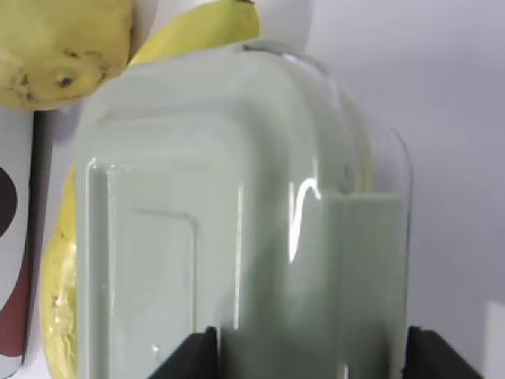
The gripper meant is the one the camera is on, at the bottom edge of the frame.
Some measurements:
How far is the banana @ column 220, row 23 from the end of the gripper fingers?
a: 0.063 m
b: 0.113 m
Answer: b
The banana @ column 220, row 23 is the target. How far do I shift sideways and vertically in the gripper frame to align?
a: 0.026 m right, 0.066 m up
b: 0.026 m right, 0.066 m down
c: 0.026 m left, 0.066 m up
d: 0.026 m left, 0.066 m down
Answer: c
